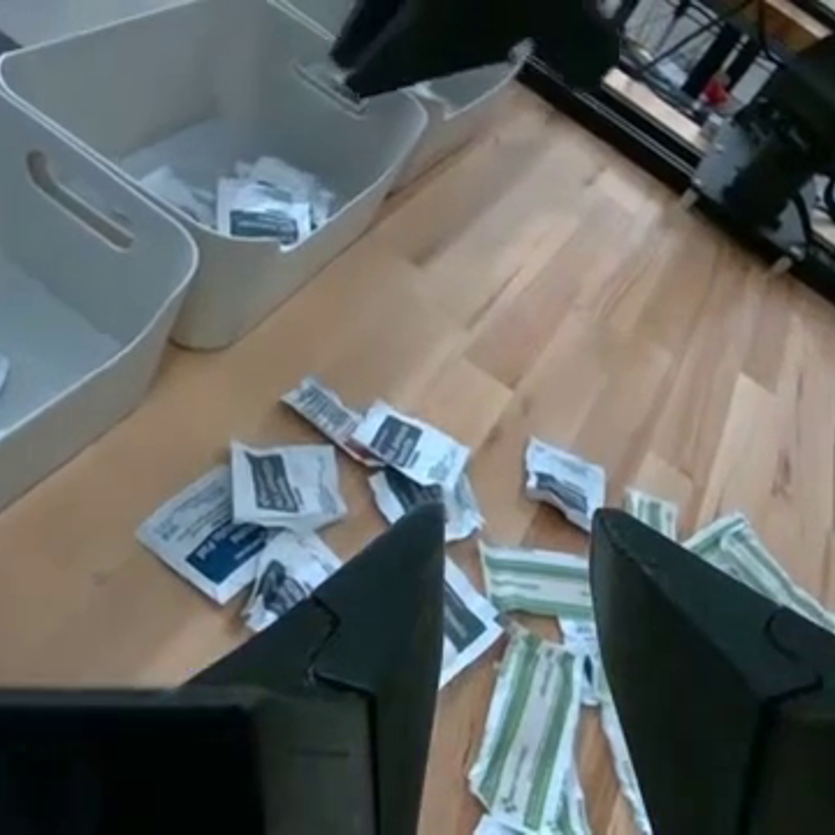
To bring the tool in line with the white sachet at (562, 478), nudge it right.
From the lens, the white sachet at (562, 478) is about 41.7 centimeters away.
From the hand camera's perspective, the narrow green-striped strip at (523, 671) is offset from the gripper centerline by 16.0 centimeters down.
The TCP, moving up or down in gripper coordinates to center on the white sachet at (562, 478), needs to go 11.5 centimeters down.
